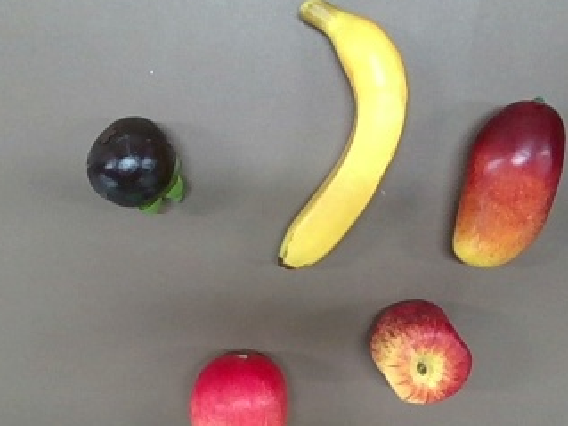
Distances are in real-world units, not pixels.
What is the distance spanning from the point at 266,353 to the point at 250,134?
0.175 m

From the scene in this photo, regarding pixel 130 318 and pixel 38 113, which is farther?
pixel 130 318

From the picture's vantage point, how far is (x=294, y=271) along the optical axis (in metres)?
0.532

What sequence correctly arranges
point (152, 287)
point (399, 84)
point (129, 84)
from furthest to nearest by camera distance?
point (152, 287) → point (129, 84) → point (399, 84)

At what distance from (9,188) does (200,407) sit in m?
0.218

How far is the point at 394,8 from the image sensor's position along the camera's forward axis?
48.5 centimetres

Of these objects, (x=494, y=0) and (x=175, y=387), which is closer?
(x=494, y=0)

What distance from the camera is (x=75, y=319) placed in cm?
54.4

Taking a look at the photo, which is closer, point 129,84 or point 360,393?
point 129,84

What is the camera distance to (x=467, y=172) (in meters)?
0.483

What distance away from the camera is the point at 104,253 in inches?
20.88

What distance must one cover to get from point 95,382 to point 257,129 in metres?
0.245

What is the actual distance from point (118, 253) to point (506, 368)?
320 mm

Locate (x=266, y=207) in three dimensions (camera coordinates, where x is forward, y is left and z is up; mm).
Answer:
(520, 14, 4)

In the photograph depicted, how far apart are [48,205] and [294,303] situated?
0.664ft

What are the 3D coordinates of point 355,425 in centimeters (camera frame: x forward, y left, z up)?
(56.3, -5.8, -17.5)

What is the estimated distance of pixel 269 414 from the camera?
1.618 feet

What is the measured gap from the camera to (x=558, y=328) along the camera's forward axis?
0.540 metres

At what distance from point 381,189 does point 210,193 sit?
12.8 centimetres

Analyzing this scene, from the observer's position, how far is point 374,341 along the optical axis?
506mm

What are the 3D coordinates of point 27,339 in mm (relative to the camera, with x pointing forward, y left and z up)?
(549, 207, -102)

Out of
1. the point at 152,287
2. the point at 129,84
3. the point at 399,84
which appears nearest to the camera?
the point at 399,84

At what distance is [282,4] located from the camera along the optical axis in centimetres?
48.6
